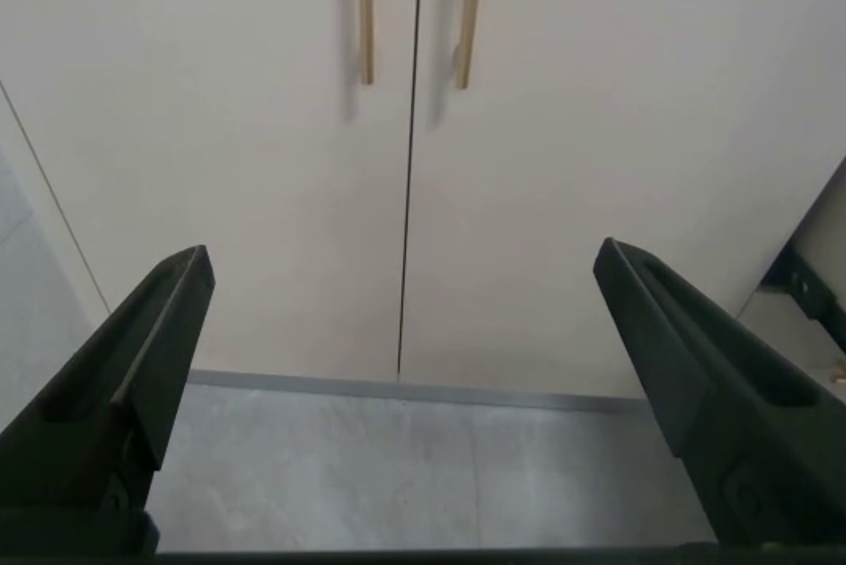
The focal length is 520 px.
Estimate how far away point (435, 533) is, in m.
0.680
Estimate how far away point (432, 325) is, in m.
0.645
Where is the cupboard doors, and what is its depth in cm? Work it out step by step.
Pixel: (579, 180)
Opposite edges: (413, 192), (818, 192)
Span in the image = 818 - 413 = 405 px
Real span: about 37.8 cm
Depth = focal length * real span / span in the image = 520 * 37.8 / 405 = 48.5 cm
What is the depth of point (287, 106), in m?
0.468
